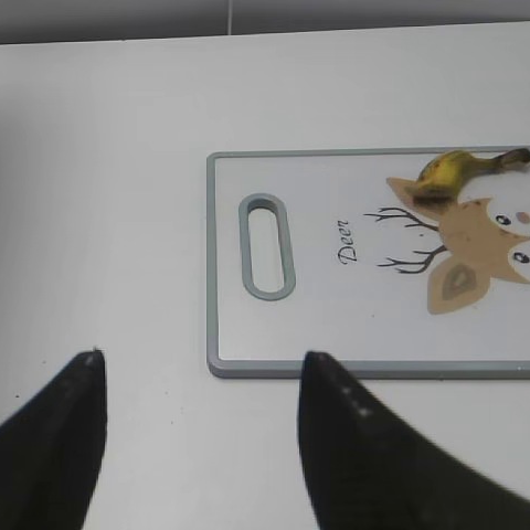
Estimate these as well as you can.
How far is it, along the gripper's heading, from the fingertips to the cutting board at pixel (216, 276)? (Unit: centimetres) 28.8 cm
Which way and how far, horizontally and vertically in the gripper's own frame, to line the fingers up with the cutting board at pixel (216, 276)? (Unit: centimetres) Right: 1.5 cm, down: 9.6 cm
